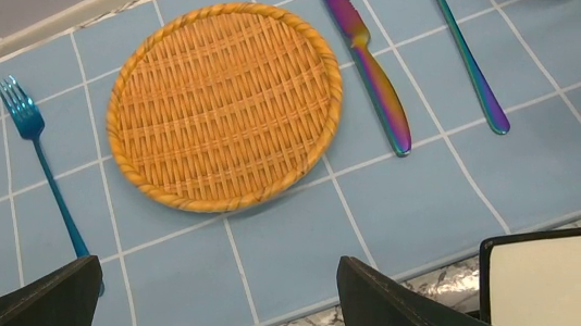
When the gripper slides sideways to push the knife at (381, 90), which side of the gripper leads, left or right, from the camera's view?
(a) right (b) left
a
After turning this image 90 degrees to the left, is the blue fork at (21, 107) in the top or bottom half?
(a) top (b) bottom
b
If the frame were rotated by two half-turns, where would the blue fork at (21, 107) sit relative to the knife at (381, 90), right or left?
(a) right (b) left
b
